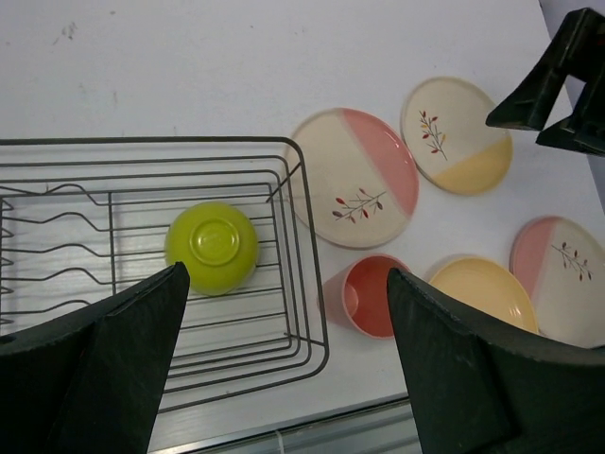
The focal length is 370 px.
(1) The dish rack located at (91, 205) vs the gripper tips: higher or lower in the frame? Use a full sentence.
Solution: In the frame, the dish rack located at (91, 205) appears higher than the gripper tips.
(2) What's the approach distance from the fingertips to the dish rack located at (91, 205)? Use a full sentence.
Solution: The approach depth from the fingertips to the dish rack located at (91, 205) is about 21.8 cm.
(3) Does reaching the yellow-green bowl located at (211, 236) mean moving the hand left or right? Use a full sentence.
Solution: The yellow-green bowl located at (211, 236) is positioned to the gripper's left.
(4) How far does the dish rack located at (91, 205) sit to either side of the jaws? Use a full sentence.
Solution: Laterally, the dish rack located at (91, 205) lies away from the gripper tips by 24.9 cm to the left.
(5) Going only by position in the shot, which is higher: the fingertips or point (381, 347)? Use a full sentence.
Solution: In the shot, the fingertips appear higher than point (381, 347).
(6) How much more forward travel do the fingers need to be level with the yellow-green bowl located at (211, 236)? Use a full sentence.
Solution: The forward offset of the yellow-green bowl located at (211, 236) from the gripper's fingertips along the gripper's axis is 15.9 cm.
